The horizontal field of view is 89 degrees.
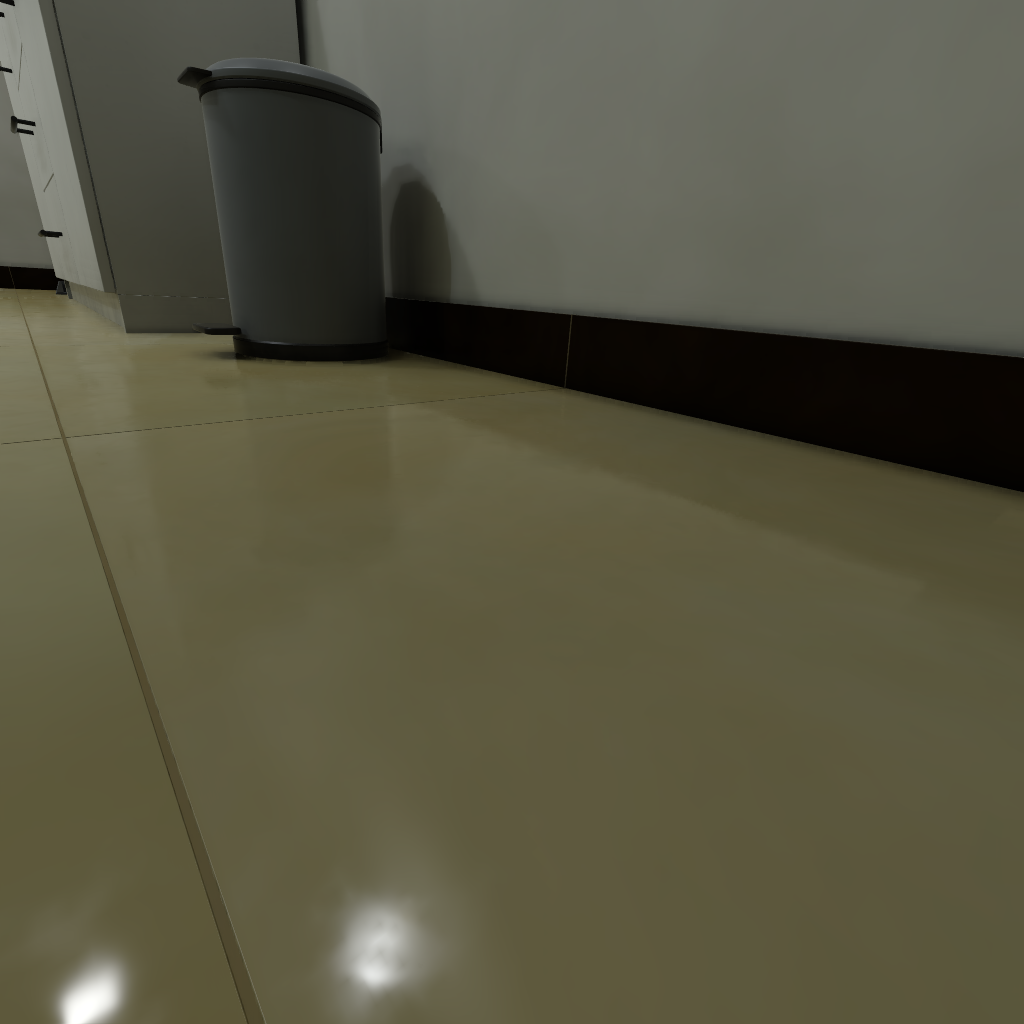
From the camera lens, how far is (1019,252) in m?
0.37

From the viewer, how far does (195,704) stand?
0.15 meters

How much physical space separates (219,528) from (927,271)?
536mm

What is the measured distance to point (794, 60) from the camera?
1.468ft

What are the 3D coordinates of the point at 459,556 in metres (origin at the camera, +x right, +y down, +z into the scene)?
(-0.025, 0.021, 0.246)

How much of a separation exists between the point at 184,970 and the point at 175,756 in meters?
0.05

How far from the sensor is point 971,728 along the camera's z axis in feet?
0.53

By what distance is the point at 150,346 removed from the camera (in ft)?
2.82

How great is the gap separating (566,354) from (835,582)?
1.705ft

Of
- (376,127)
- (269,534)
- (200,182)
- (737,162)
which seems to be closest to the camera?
(269,534)

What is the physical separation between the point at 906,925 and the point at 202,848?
0.15 metres

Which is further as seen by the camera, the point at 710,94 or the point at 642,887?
the point at 710,94

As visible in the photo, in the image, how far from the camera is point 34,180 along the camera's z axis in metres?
1.68

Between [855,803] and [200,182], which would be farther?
[200,182]

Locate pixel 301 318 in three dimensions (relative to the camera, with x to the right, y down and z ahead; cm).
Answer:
(-31.3, -28.8, 77.5)

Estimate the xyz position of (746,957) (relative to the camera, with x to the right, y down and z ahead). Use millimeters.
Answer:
(45, 86, 101)

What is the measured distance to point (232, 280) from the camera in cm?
78.2

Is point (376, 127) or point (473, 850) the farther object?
point (376, 127)

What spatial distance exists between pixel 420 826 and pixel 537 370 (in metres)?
0.68

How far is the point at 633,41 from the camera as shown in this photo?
1.798ft

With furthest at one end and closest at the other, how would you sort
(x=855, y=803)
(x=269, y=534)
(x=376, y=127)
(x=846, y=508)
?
(x=376, y=127) → (x=846, y=508) → (x=269, y=534) → (x=855, y=803)

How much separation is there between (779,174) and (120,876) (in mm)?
621

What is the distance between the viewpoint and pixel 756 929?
0.11 m
